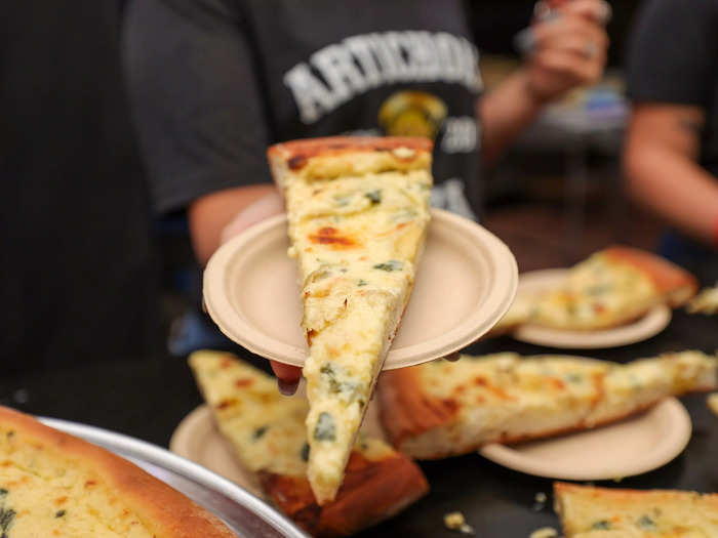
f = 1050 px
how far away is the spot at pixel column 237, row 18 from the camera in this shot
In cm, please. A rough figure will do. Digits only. 81
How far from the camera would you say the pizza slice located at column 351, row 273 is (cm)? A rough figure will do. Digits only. 55
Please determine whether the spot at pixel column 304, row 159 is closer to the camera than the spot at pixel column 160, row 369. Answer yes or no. yes
